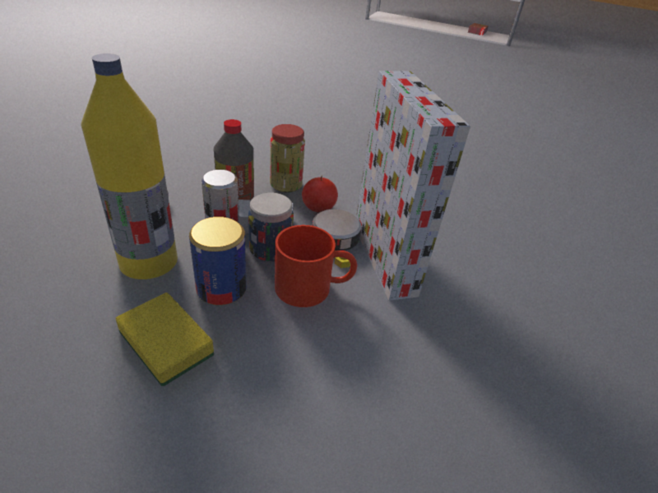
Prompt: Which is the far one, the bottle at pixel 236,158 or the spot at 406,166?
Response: The bottle at pixel 236,158

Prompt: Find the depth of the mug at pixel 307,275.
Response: 63.1 centimeters

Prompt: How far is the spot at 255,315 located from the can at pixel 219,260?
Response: 10.3 centimeters

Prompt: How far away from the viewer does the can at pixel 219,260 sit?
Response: 60.1 centimeters

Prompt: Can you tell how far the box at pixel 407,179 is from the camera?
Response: 59.4 centimeters

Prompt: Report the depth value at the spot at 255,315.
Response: 65.1 centimeters

